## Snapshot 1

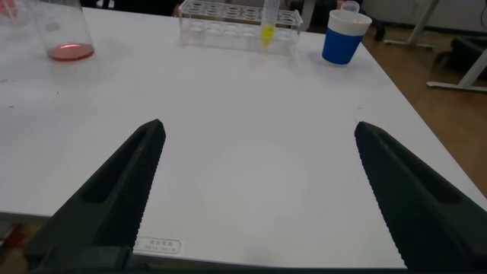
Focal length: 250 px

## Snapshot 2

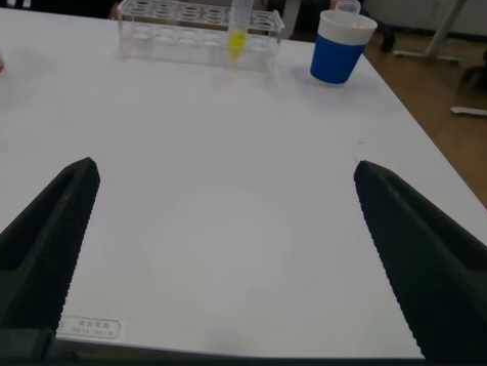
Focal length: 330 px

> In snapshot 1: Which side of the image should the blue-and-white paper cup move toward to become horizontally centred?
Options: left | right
left
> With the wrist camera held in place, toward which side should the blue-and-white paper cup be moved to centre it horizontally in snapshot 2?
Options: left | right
left
